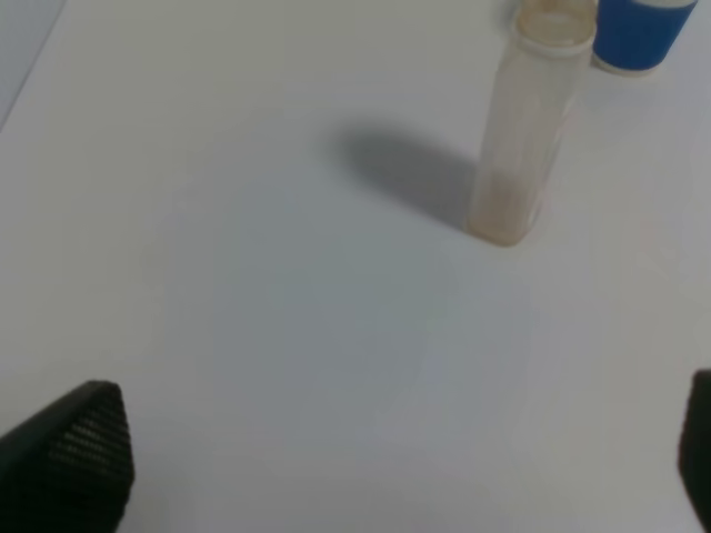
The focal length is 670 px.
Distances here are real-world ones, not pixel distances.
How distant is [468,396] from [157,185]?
0.237 metres

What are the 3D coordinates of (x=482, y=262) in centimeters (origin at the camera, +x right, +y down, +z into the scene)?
(7.5, 0.0, 39.6)

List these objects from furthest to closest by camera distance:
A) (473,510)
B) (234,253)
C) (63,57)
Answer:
(63,57)
(234,253)
(473,510)

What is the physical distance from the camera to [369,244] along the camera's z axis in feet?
1.327

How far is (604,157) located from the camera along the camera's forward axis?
0.455m

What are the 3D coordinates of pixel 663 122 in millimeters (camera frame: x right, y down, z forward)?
(217, -98, 478)

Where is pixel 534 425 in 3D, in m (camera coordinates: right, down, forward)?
(0.088, 0.079, 0.330)

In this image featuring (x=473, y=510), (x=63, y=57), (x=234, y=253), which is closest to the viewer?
(x=473, y=510)

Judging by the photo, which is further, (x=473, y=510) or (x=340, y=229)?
(x=340, y=229)

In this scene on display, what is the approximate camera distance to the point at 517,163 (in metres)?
0.361

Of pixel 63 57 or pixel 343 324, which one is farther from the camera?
pixel 63 57

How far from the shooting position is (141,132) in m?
0.468

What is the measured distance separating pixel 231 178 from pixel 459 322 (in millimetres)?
178

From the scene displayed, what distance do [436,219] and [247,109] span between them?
166 millimetres

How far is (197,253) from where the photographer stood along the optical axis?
0.399 m

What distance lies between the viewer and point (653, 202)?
16.86 inches

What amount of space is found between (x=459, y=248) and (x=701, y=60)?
0.278 metres

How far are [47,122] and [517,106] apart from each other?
1.070 feet

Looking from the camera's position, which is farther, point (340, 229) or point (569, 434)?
point (340, 229)

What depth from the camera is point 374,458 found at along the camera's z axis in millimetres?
319

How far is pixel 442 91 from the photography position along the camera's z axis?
497mm

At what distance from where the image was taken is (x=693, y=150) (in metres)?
0.460

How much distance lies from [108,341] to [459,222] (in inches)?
8.40
